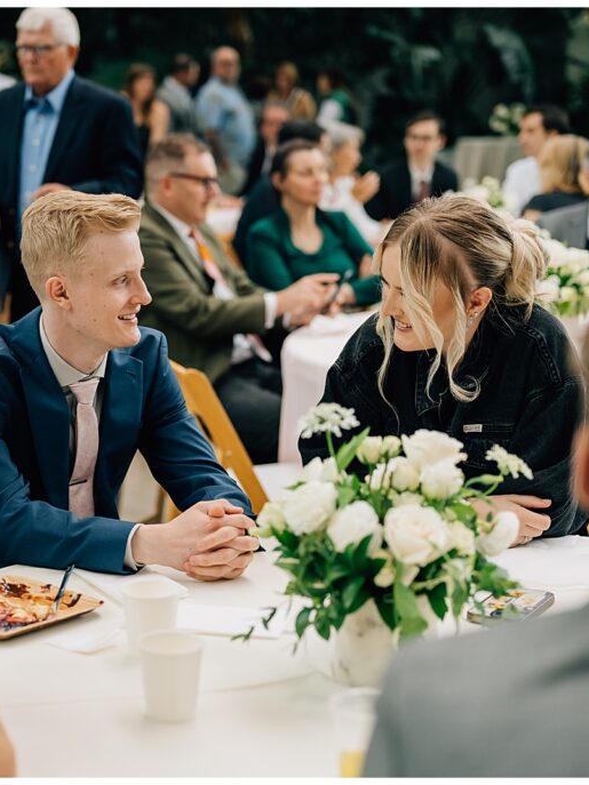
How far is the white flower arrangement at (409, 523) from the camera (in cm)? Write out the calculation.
Opposite edges: (257, 523), (519, 523)
Physical size ≈ 31.8 cm
Size in pixels = 519 - 257 = 262 px
Focal length ≈ 1290 px
Depth = focal length × physical size / size in pixels = 1290 × 31.8 / 262 = 156.6 cm
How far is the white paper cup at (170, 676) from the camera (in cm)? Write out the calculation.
Opposite edges: (172, 630), (171, 723)
Physical size ≈ 11.2 cm
Size in pixels = √((172 - 171)² + (723 - 630)²) = 93 px
Depth = focal length × physical size / size in pixels = 1290 × 11.2 / 93 = 155.4 cm
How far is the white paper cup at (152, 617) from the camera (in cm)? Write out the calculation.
Opposite edges: (138, 579), (138, 650)
Physical size ≈ 9.5 cm
Size in pixels = 650 - 579 = 71 px
Depth = focal length × physical size / size in pixels = 1290 × 9.5 / 71 = 172.6 cm
